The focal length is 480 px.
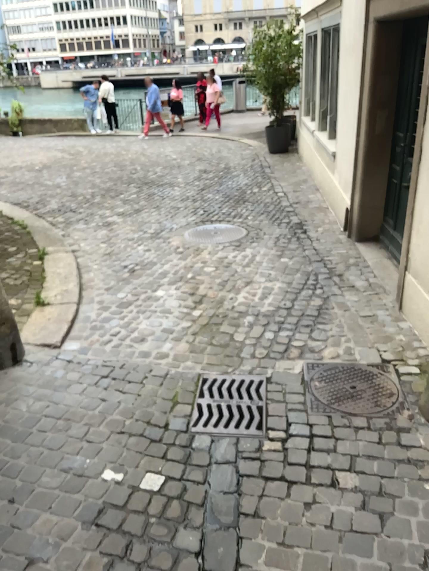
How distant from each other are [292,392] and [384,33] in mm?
3145

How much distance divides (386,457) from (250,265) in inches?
94.9

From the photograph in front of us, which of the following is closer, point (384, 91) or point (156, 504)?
point (156, 504)

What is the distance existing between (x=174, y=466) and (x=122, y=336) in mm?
1286

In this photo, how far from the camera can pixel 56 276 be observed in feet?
13.5

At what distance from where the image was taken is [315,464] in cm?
211

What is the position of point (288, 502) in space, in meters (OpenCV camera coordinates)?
(0.30, 0.89, 1.91)

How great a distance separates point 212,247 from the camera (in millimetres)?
4676

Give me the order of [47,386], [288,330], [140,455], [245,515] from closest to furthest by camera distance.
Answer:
[245,515]
[140,455]
[47,386]
[288,330]

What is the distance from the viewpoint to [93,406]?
8.22 feet

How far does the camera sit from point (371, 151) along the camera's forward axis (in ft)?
14.5

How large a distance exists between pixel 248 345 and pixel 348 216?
2.31 m

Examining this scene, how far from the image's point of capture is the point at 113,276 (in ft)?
13.7

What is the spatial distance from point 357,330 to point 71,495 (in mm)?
2117

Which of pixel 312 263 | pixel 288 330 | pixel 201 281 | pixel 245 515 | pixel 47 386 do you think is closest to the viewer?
pixel 245 515

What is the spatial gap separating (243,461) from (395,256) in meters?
2.99

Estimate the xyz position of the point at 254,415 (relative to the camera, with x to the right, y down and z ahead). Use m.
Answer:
(0.21, 0.70, 2.48)

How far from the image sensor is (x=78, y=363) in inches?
116

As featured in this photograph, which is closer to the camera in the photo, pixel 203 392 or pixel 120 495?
pixel 120 495

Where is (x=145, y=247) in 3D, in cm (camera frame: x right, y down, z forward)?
(-67, -31, 473)

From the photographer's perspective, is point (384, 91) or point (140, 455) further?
point (384, 91)

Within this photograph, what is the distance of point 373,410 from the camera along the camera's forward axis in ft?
8.07

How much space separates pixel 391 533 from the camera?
5.71 ft
